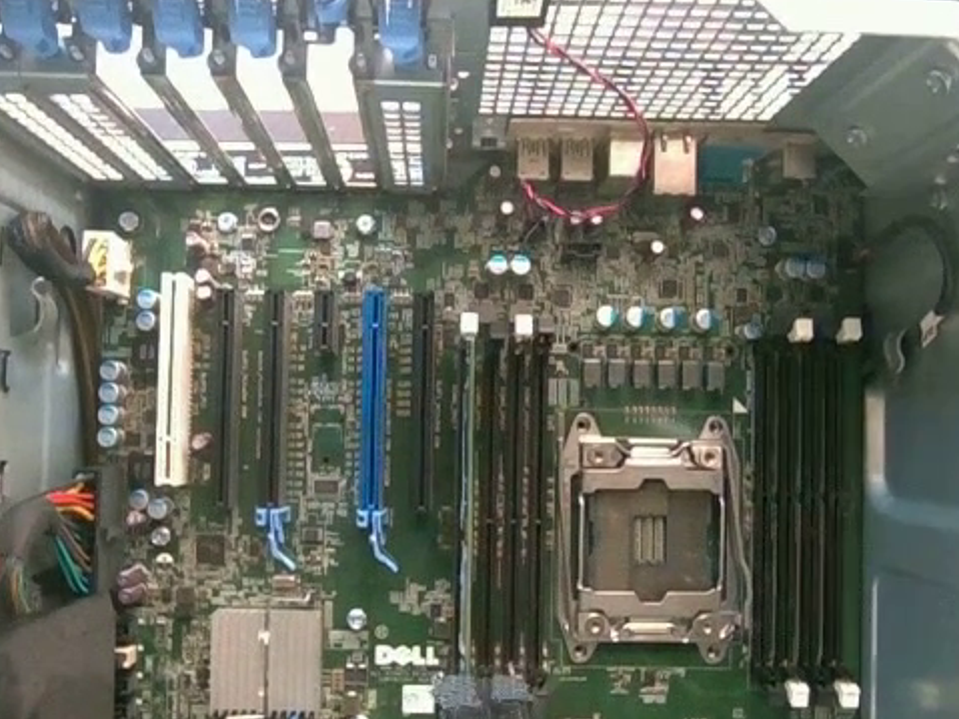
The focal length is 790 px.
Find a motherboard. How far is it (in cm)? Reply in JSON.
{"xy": [453, 437], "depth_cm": 33.3}
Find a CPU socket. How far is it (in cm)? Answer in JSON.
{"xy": [653, 569], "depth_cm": 33.0}
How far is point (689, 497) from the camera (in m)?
0.331
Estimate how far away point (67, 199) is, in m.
0.316
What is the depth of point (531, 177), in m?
0.321
